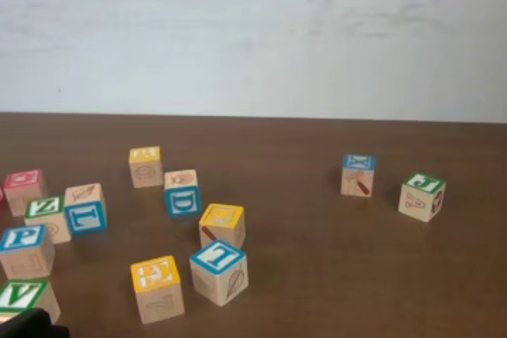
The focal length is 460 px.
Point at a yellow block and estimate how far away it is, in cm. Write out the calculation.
Location: (156, 275)
Opposite edges: (133, 279), (176, 268)
Span in the image = √((176 - 133)² + (279 - 268)²) = 44 px
True span ≈ 3.0 cm
Depth = focal length × true span / span in the image = 460 × 3.0 / 44 = 31.4 cm
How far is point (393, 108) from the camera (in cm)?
63.0
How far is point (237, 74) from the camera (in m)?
0.620
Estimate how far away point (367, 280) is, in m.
0.360
